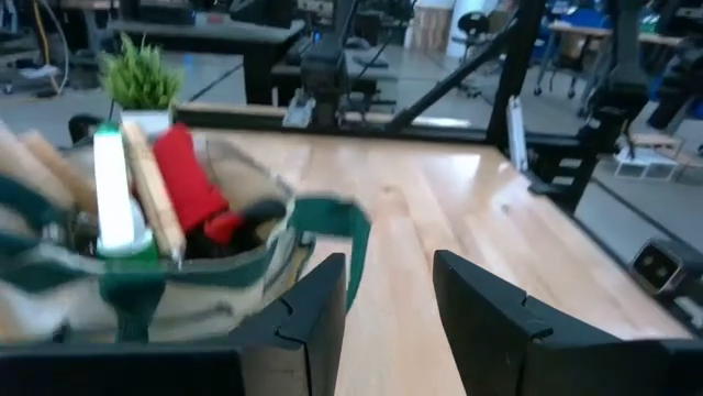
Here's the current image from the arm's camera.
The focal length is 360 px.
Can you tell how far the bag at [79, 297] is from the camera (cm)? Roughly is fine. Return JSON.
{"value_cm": 16}
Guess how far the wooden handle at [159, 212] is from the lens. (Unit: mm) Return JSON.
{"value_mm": 220}
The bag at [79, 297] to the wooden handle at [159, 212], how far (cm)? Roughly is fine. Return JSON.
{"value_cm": 7}
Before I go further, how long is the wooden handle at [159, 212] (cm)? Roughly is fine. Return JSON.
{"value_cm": 9}
